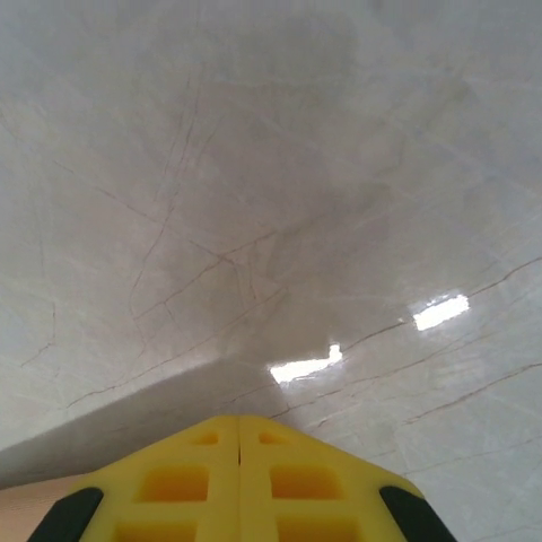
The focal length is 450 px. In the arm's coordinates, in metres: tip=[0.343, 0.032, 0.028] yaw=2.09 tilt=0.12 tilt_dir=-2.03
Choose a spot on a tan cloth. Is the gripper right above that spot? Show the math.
Tan cloth: at (2, 516)
Where the gripper would land: (243, 389)
Error right in the image ≈ -0.067 m
Error up in the image ≈ -0.041 m
Image right, in the arm's axes = (cos(yaw), sin(yaw)) = (cos(2.09), sin(2.09)) = (-0.496, 0.868)
Image up, in the arm's axes = (-sin(yaw), cos(yaw)) = (-0.868, -0.496)
Move = error right × image right + error up × image up = -0.067 × (-0.496, 0.868) + (-0.041) × (-0.868, -0.496) = (0.069, -0.038) m
New position = tip + move = (0.343, 0.032) + (0.069, -0.038) = (0.412, -0.006) m
Distance to move = √(0.069² + (-0.038)²) = 0.079 m
Lined up (within 0.02 m)? 0.079 ≥ 0.02, so no
